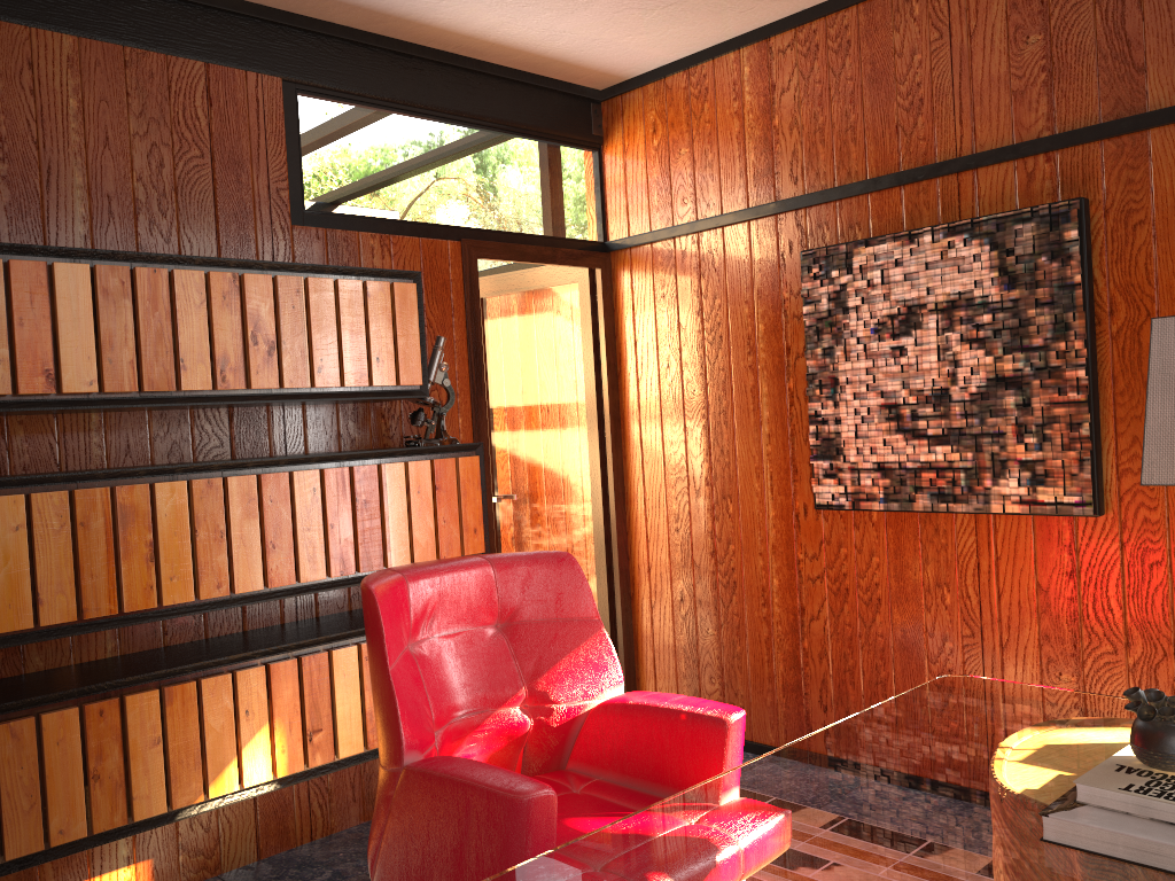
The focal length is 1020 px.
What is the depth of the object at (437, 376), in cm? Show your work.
Endpoints: (438, 335), (443, 443)
Real span ~ 34.7 cm
Apparent span = sqrt((443 - 438)**2 + (443 - 335)**2) = 108 px
Distance from the camera = focal length * real span / apparent span = 1020 * 34.7 / 108 = 327.7 cm
